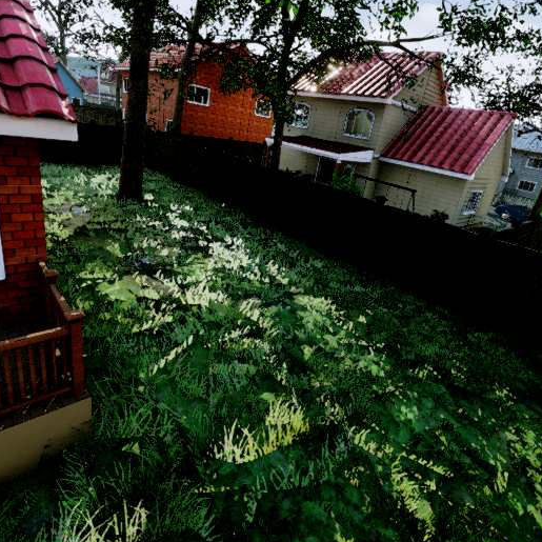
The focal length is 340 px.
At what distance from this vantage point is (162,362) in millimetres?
5756

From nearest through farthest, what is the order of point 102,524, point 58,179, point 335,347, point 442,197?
1. point 102,524
2. point 335,347
3. point 58,179
4. point 442,197

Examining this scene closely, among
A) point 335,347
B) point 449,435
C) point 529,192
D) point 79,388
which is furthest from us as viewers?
point 529,192

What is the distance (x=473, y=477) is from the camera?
479cm

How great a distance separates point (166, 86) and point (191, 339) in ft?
92.4

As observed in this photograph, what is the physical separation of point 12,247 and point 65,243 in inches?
213

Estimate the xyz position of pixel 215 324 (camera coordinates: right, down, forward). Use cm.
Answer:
(-116, 109, 716)

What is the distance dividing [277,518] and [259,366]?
2.27 meters

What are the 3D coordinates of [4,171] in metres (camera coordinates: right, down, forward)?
(-3.35, -1.27, 4.28)

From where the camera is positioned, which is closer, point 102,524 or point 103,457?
point 102,524

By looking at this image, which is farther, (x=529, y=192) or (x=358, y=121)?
(x=529, y=192)

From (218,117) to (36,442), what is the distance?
96.9 ft

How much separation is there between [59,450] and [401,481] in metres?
4.25

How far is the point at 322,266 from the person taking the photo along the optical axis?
10.6m

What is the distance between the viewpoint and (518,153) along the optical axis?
42.7m

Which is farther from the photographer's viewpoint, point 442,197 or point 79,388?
point 442,197

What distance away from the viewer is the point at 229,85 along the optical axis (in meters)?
27.0

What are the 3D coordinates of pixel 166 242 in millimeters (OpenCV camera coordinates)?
(-3307, -938, 10797)

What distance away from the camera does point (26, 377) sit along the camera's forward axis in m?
4.23

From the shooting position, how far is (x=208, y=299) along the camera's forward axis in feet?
25.6

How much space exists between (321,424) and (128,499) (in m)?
2.65

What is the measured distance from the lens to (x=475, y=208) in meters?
19.4

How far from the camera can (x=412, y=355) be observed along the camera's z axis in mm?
6910
